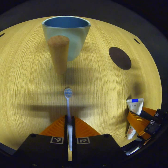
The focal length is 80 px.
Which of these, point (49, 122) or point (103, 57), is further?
point (103, 57)

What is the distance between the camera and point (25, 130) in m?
0.104

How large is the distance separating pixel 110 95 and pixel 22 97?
219 millimetres

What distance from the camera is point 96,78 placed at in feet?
0.605

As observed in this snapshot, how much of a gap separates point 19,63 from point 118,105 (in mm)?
302

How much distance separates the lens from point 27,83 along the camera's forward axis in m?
0.138

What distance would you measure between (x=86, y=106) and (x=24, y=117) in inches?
5.97

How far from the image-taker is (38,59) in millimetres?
157

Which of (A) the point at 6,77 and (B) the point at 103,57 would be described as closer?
(A) the point at 6,77

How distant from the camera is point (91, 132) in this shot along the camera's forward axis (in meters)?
0.071

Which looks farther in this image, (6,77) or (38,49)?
(38,49)

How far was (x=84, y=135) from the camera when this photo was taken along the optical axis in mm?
64

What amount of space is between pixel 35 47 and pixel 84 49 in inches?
5.83

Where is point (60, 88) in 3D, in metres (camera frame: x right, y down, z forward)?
(-0.050, 0.012, 0.155)

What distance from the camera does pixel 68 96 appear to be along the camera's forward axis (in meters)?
0.154

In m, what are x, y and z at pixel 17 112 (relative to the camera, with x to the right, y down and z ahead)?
(-0.152, 0.078, 0.113)

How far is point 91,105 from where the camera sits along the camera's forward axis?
165 millimetres
